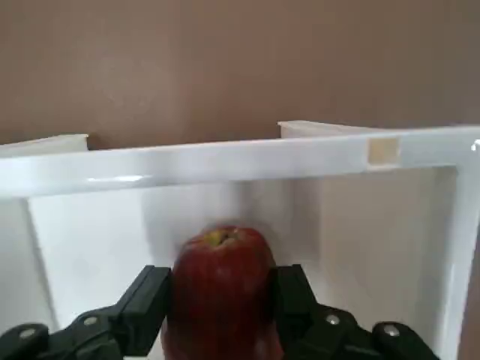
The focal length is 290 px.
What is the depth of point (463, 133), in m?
0.088
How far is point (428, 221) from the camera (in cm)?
10.9
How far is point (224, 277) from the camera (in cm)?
11.9
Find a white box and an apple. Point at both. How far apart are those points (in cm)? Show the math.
White box: at (412, 214), depth ≈ 11.8 cm
Apple: at (219, 319), depth ≈ 11.6 cm
Gap across the image ≈ 8.9 cm
Depth gap = 11.8 - 11.6 = 0.2 cm
Straight-line distance = √(gap across the image² + depth gap²) = √(8.9² + 0.2²) = 8.9 cm
